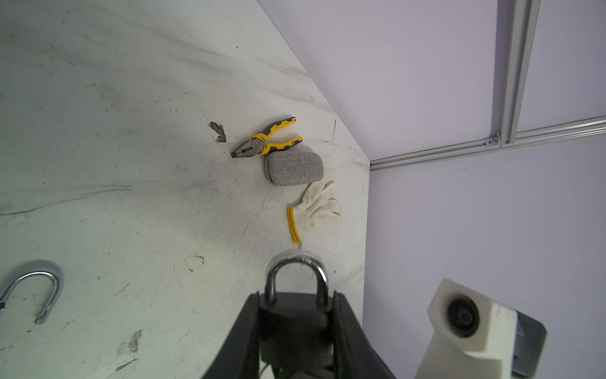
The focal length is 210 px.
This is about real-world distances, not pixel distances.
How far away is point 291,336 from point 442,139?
77.9 cm

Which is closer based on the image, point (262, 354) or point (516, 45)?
point (262, 354)

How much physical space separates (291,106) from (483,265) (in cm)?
62.6

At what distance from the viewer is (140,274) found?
0.728ft

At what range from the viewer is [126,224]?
21.7 cm

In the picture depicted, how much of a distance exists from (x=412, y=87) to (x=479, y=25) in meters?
0.156

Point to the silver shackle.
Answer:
[297, 272]

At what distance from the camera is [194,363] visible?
0.253 m

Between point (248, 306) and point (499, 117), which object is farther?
point (499, 117)

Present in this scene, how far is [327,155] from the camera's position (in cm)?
55.7

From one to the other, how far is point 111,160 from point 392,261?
0.738 m

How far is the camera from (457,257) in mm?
601

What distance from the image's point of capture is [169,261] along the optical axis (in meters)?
0.245

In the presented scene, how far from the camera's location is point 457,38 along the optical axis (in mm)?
422

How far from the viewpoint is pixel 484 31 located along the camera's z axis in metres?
0.405

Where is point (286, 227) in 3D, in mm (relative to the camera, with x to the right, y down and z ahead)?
(-22, 73, 405)

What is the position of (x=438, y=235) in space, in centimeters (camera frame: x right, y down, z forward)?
(42.7, 14.0, 64.7)

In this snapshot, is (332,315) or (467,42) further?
(467,42)
